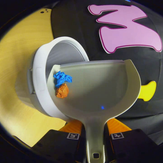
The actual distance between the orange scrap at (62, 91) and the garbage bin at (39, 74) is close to 9.7cm.
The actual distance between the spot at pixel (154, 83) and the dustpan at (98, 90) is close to 30.2cm.
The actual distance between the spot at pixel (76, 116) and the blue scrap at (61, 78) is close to 10.4cm.
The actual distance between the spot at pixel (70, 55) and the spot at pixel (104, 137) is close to 23.3cm.
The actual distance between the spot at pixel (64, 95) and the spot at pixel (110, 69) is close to 12.9cm.
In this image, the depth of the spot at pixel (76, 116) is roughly 11.5cm.
